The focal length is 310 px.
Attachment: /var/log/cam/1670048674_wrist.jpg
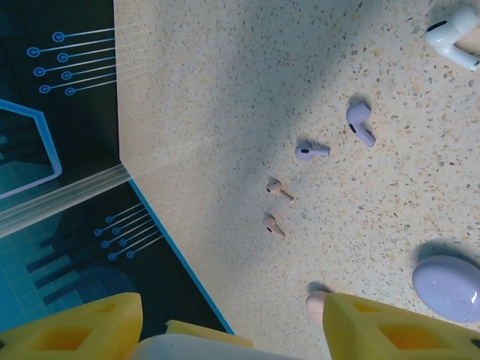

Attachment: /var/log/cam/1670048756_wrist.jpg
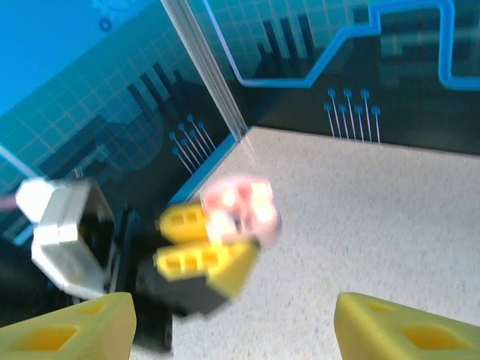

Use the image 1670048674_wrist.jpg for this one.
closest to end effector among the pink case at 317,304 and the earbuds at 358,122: The earbuds.
